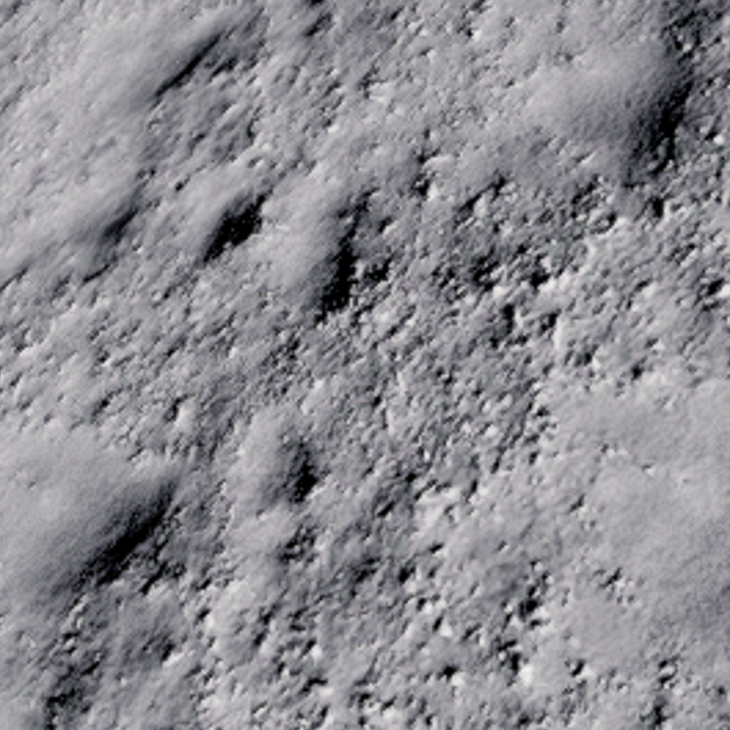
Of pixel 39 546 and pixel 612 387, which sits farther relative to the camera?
pixel 39 546

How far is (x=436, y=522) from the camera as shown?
214 inches

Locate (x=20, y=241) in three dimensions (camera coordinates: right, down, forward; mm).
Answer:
(-3117, -1095, 7548)

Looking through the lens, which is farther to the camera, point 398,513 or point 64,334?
point 64,334

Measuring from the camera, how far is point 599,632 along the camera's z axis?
196 inches

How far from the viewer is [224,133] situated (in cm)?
708

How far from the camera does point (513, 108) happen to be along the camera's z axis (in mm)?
6158

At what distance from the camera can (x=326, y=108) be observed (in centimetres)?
677

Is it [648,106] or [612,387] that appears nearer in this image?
[612,387]

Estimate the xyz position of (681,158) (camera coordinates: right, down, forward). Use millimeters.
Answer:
(1834, -1277, 5626)

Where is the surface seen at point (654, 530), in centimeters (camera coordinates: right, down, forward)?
(136, 75, 505)

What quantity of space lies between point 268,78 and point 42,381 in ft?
10.2

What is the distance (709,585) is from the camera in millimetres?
4903

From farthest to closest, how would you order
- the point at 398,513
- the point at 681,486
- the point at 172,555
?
1. the point at 172,555
2. the point at 398,513
3. the point at 681,486

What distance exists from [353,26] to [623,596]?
14.6 feet

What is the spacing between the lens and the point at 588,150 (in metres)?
5.86

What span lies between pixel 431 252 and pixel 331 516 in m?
1.80

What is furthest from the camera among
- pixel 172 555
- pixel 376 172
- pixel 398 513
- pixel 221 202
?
pixel 221 202

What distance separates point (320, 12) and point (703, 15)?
2858 millimetres

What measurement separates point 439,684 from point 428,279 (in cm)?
231

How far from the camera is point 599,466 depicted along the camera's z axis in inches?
206

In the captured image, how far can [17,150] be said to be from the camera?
8.03 metres

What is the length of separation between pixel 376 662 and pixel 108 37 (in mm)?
6100
